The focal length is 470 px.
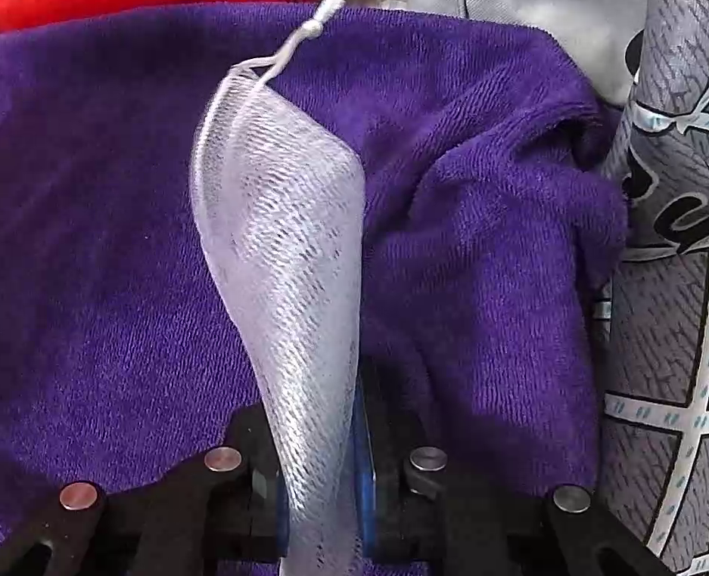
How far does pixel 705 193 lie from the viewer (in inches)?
3.47

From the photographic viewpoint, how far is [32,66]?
0.577 ft

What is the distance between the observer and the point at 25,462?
0.131 meters

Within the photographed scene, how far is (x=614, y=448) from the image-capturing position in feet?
0.320

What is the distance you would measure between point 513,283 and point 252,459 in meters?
0.073

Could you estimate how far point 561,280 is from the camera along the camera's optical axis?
10.9 centimetres

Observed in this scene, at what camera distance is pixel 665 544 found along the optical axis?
82 mm

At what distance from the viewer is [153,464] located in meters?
0.130

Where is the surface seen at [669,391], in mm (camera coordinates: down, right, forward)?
(26, 75, 90)

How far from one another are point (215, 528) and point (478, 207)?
0.314 feet

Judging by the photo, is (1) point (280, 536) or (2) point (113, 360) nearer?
(1) point (280, 536)

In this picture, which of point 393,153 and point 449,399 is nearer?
point 449,399

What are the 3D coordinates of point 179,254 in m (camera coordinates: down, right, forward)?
(-0.011, -0.060, 0.152)

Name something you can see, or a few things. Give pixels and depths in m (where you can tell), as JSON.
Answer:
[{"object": "purple towel", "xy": [72, 251], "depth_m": 0.158}, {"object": "white mesh pouch", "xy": [283, 221]}]

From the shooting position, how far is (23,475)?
0.129m

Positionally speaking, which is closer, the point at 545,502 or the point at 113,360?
the point at 545,502

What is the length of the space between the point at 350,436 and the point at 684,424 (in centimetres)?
7.8

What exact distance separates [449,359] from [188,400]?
0.080 metres
